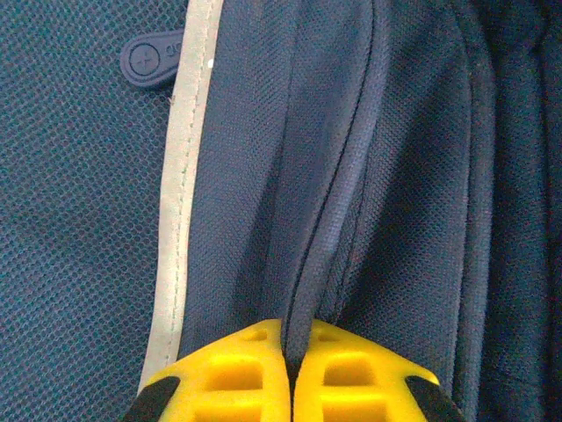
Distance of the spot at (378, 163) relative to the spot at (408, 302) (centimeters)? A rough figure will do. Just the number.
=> 4
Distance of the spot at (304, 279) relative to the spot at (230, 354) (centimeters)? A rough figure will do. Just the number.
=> 2
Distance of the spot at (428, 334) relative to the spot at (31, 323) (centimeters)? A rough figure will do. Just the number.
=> 11
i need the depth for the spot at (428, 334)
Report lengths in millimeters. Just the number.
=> 86
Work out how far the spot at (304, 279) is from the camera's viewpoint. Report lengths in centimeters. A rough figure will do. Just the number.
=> 7
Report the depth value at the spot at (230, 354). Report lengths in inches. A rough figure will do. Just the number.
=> 3
